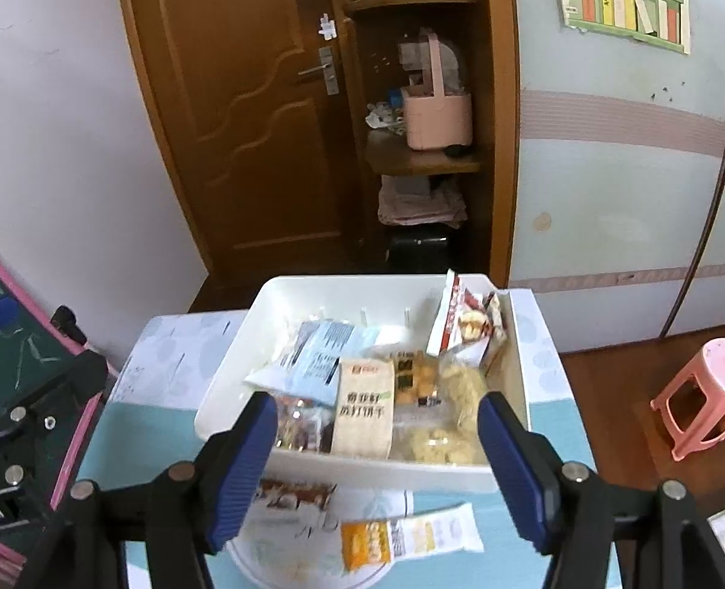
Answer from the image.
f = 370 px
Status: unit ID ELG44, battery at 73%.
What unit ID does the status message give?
ELG44
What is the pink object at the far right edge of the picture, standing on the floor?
A pink plastic stool
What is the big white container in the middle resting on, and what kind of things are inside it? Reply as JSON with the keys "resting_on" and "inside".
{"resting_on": "table", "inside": "packaged snacks"}
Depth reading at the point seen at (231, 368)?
0.389 metres
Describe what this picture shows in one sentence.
Two dark gripper fingers reach toward a white tub of packaged snacks on a table, with a brown wooden door and open shelves in the background.
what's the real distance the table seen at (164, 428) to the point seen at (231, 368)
0.157 metres
